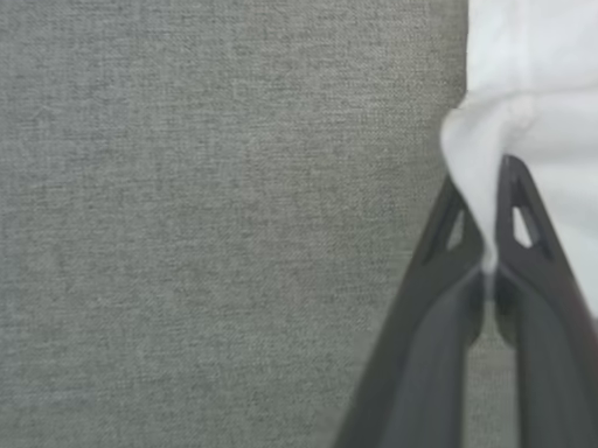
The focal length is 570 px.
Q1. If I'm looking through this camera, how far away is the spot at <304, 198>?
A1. ~176 mm

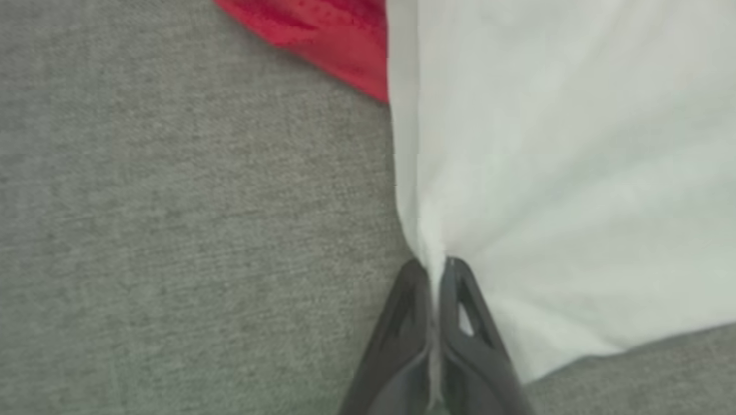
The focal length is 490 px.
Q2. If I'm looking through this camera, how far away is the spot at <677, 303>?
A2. ~95 mm

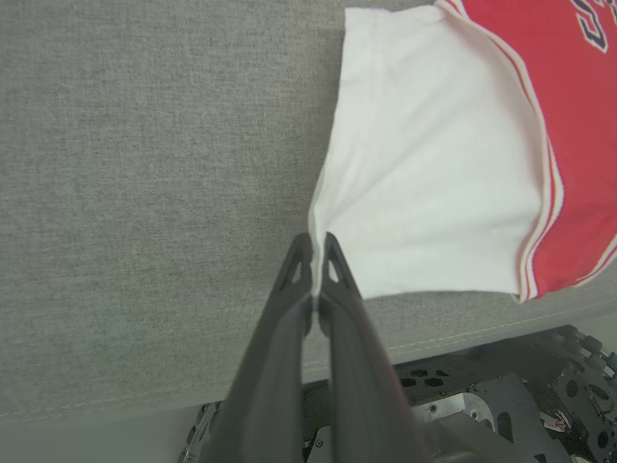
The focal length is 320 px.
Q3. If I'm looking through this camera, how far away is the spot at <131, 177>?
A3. ~127 mm

